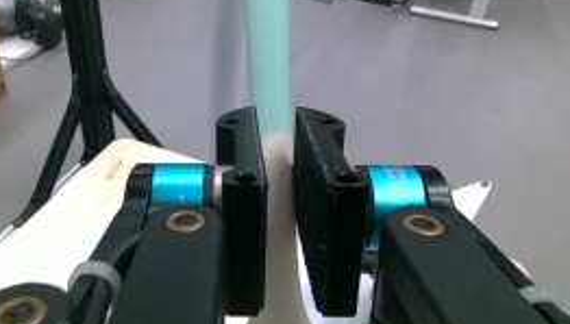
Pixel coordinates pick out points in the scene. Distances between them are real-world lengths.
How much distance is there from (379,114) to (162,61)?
1.01 m

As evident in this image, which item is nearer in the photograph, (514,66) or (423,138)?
(423,138)

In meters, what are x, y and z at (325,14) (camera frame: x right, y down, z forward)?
(0.231, -0.872, 2.759)

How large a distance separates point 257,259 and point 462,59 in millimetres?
2565

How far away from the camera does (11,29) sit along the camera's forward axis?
208.1cm

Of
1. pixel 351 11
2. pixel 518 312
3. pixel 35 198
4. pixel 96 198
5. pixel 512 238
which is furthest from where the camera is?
pixel 351 11

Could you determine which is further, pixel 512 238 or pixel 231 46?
pixel 512 238

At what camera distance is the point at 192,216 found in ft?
0.23

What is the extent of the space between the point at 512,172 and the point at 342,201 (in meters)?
1.81

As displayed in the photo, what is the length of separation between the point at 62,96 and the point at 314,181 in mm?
2008

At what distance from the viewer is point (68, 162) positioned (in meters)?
1.59

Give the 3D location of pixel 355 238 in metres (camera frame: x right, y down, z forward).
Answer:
(0.011, 0.013, 0.082)

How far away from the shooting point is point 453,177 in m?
1.67

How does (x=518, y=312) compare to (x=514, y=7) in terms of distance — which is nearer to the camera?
(x=518, y=312)

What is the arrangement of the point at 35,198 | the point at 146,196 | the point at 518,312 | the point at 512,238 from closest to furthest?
the point at 518,312 → the point at 146,196 → the point at 35,198 → the point at 512,238

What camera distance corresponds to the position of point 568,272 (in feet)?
4.56

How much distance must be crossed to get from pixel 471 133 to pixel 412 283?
1958 millimetres

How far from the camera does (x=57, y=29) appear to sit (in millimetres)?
2109

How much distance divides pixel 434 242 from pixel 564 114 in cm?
233.0

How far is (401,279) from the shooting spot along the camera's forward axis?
0.224 ft

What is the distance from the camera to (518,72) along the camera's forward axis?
2372 mm

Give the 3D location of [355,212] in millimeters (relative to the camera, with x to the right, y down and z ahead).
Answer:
(11, 8, 80)

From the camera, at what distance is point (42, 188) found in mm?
1349
